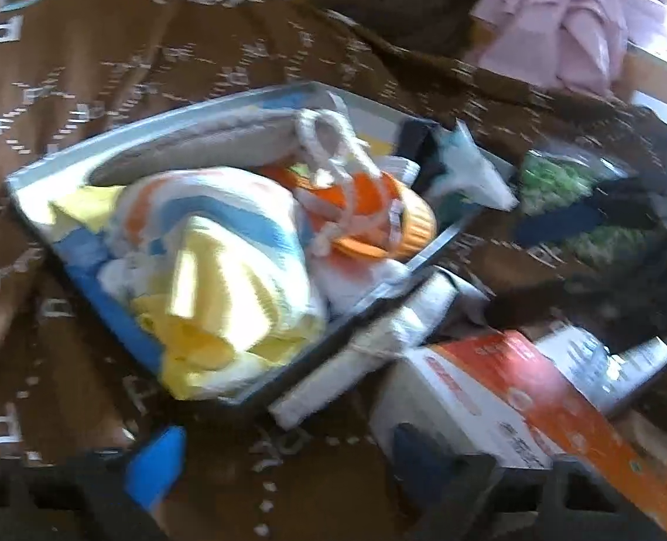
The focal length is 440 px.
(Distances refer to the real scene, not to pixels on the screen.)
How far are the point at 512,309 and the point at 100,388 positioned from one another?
0.178m

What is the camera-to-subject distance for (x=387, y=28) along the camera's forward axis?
70.2cm

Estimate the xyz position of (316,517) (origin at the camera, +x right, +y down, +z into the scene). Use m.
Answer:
(-0.004, 0.087, 0.138)

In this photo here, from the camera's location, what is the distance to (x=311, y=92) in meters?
0.483

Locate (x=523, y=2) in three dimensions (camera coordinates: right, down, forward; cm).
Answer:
(27.8, -39.0, 49.8)

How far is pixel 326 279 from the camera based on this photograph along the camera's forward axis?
0.758ft

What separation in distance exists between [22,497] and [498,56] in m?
0.671

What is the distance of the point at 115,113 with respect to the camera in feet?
1.178

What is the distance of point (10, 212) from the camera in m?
0.229

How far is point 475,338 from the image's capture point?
18.2 cm

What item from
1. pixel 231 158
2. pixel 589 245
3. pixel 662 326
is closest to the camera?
pixel 662 326

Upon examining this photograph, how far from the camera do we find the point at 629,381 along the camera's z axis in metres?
0.191

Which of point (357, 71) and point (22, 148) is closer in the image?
point (22, 148)

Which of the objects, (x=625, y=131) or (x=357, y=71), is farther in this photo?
(x=357, y=71)

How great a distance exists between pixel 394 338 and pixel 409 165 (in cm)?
14.4

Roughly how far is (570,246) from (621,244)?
4.6 centimetres

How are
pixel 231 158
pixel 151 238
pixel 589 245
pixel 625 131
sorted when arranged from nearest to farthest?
pixel 151 238
pixel 231 158
pixel 589 245
pixel 625 131

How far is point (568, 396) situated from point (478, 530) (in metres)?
0.121

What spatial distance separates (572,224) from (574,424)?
0.307 feet

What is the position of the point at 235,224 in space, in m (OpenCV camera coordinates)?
(-0.040, -0.019, 0.175)

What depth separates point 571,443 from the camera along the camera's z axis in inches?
5.29

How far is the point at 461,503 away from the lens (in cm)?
7.3
